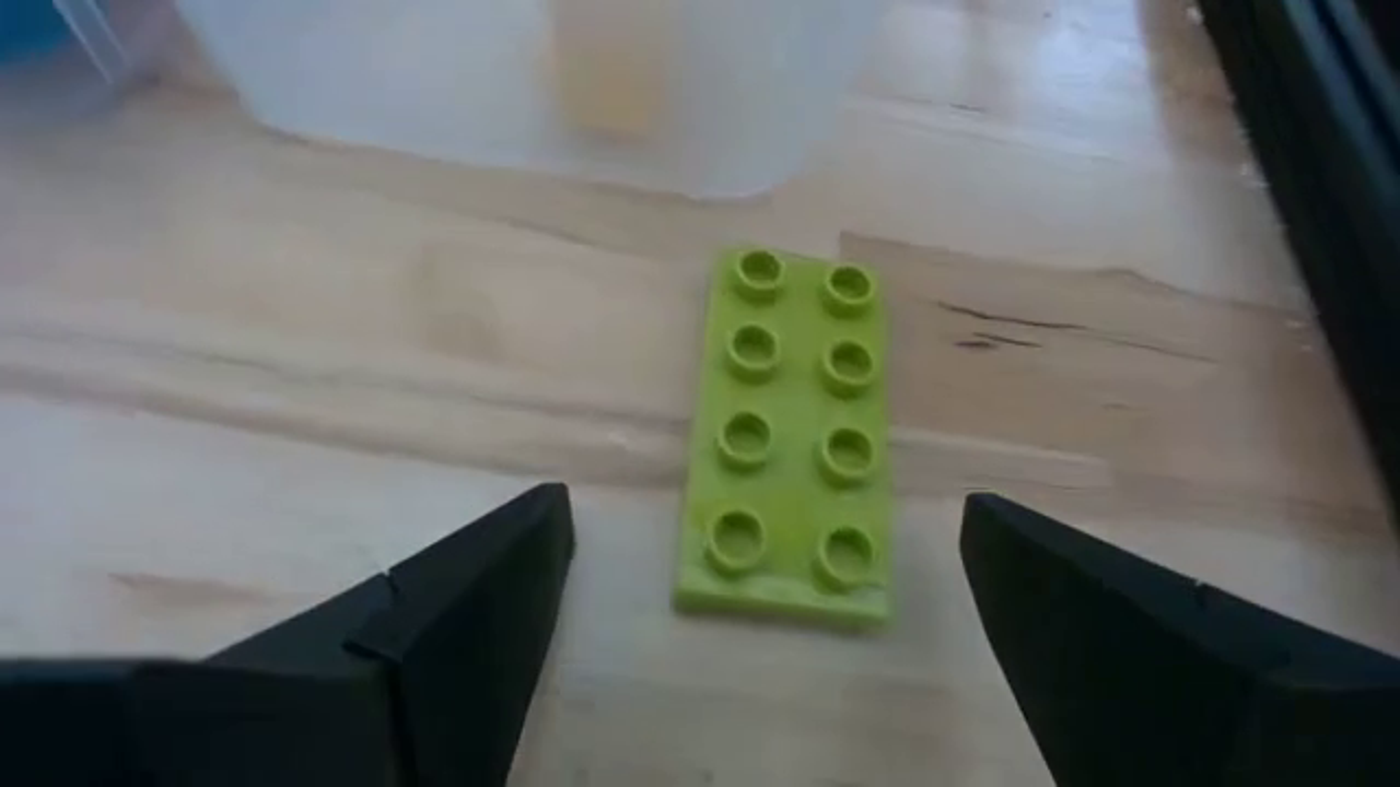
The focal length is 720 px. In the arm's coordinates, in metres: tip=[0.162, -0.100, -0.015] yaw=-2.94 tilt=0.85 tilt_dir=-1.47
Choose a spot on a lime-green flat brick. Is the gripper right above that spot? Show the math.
Lime-green flat brick: at (792, 438)
Where the gripper would land: (769, 516)
Gap right in the image ~ 0.004 m
Gap up in the image ~ 0.014 m
Image right, in the arm's axes = (cos(yaw), sin(yaw)) = (cos(-2.94), sin(-2.94)) = (-0.980, -0.200)
Image up, in the arm's axes = (-sin(yaw), cos(yaw)) = (0.200, -0.980)
Move = gap right * image right + gap up * image up = 0.004 * (-0.980, -0.200) + 0.014 * (0.200, -0.980) = (-0.001, -0.015) m
New position = tip + move = (0.162, -0.100) + (-0.001, -0.015) = (0.161, -0.115) m
Distance to move = sqrt((-0.001)**2 + (-0.015)**2) = 0.015 m
Lined up (within 0.02 m)? 0.015 < 0.02, so yes
